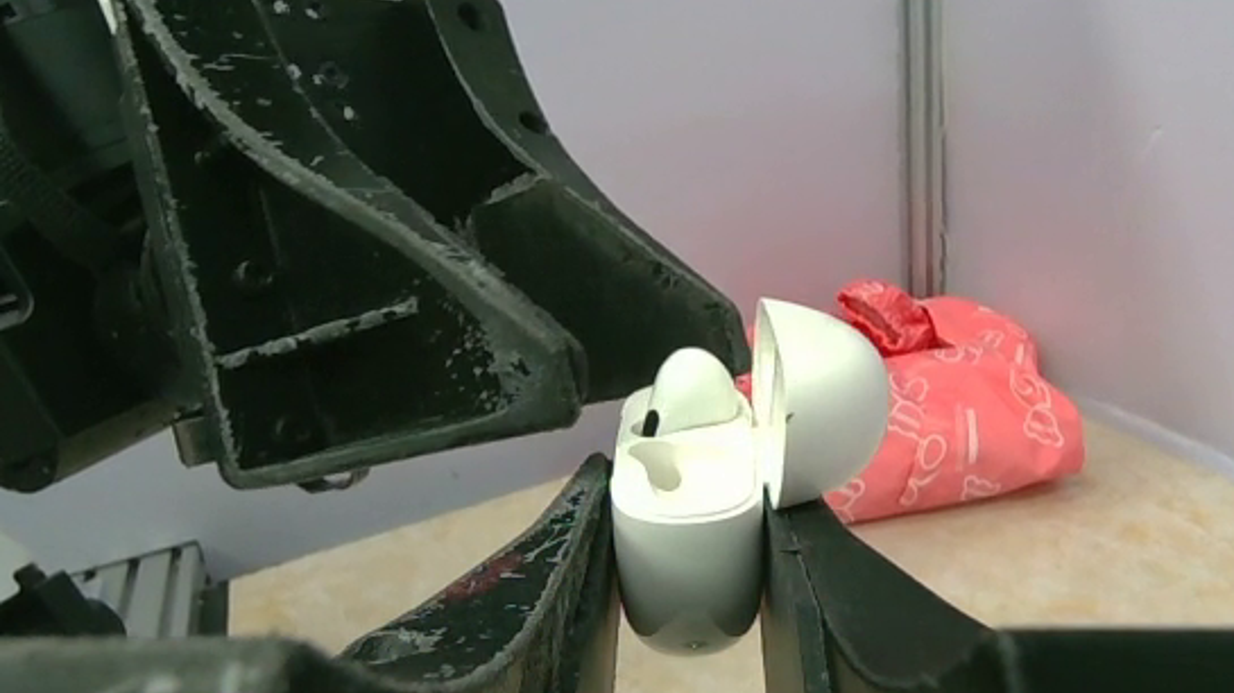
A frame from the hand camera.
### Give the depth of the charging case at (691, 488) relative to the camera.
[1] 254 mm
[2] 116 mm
2

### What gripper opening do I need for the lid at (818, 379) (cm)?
1.9 cm

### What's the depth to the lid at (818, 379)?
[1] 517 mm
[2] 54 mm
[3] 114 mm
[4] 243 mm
3

